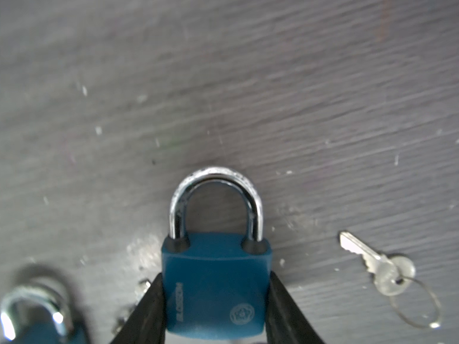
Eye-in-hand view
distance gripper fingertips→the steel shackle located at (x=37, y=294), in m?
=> Looks like 0.08 m.
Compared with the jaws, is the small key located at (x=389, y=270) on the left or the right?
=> right
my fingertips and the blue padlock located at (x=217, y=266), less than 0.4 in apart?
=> no
